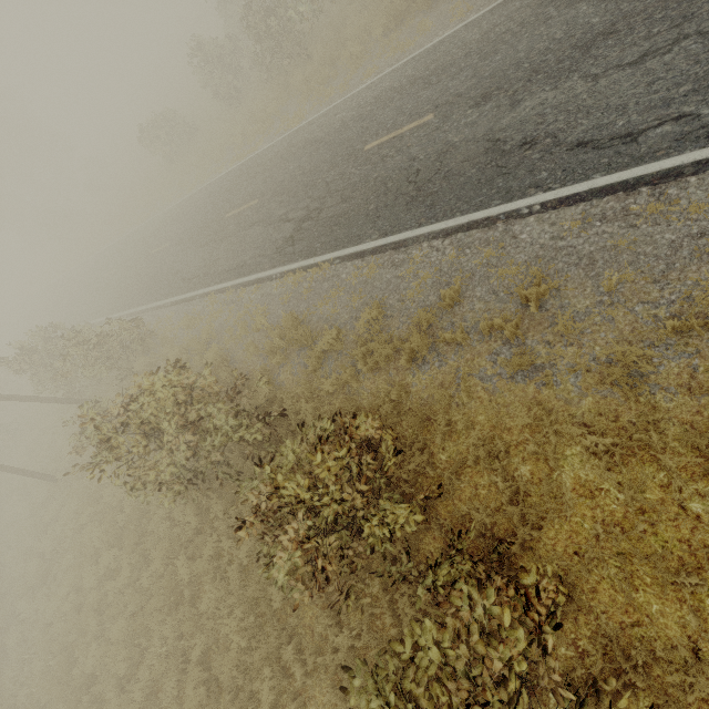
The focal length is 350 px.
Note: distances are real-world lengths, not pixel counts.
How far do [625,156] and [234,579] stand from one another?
10.8 metres

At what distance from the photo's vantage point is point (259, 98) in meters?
18.9

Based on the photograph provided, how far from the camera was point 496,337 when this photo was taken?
626 centimetres

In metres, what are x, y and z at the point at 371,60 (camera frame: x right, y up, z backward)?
(0.63, 10.84, -13.06)

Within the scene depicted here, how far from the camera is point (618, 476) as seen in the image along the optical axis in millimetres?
4727

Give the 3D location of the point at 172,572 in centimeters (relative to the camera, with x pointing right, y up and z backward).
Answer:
(-436, -521, -848)

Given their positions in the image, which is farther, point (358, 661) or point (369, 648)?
point (369, 648)

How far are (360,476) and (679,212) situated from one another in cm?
651

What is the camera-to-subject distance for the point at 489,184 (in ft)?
24.3

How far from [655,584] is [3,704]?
17.2 metres

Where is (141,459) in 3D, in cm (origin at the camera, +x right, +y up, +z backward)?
(-444, -218, -739)

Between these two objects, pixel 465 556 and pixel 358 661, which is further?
pixel 465 556

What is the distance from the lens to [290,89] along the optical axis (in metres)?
17.3

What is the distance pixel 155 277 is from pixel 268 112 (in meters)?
9.61

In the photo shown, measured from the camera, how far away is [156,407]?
7.51 m

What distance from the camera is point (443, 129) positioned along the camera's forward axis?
28.9 ft

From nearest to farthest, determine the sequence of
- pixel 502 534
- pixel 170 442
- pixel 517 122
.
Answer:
pixel 502 534 → pixel 170 442 → pixel 517 122

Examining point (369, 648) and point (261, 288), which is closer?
point (369, 648)

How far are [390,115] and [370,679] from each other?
12448 mm

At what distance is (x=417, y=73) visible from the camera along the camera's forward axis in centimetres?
1059

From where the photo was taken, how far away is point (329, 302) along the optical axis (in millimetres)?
9352

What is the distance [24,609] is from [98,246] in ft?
92.2

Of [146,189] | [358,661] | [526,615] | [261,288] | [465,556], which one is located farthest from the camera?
[146,189]
